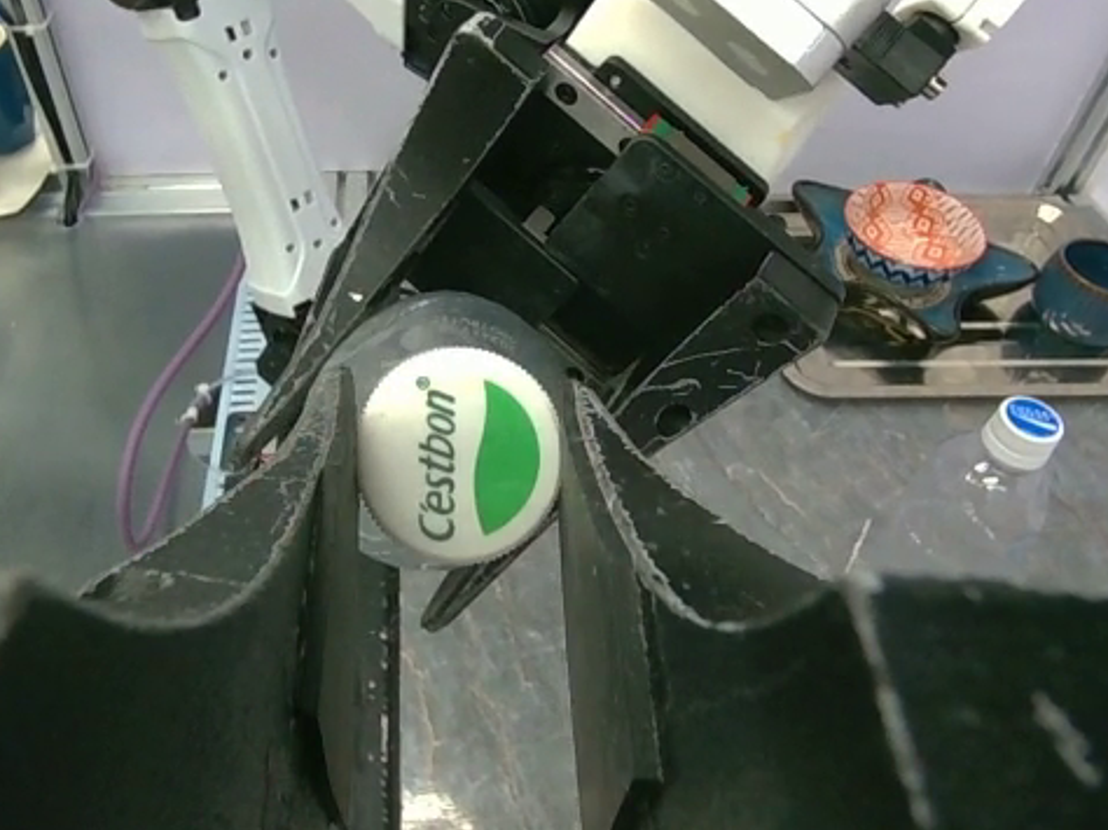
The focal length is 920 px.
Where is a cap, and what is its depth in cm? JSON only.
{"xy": [1027, 429], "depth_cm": 44.1}
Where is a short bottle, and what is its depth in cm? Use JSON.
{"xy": [968, 517], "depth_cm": 47.3}
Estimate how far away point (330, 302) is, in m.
0.224
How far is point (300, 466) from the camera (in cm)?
10.5
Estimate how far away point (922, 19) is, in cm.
17.1
